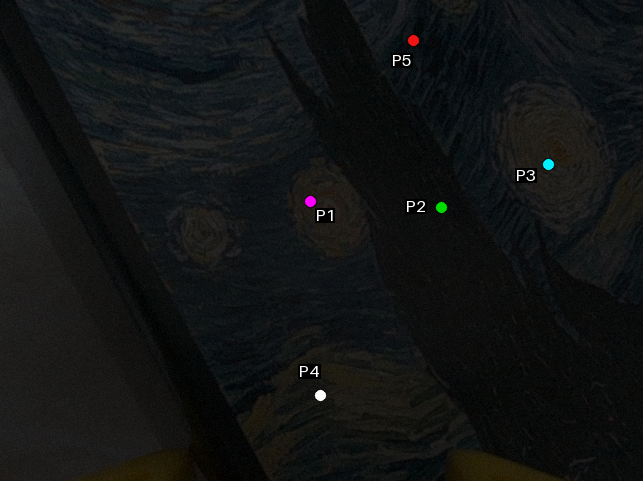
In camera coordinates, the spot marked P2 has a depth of 10.6 centimeters.
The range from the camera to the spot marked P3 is 12.0 centimeters.
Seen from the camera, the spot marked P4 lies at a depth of 8.9 centimeters.
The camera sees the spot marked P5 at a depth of 11.0 centimeters.
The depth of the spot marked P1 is 9.5 centimeters.
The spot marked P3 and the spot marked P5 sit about 3.8 centimeters from each other.
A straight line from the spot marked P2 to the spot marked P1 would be 2.6 centimeters long.
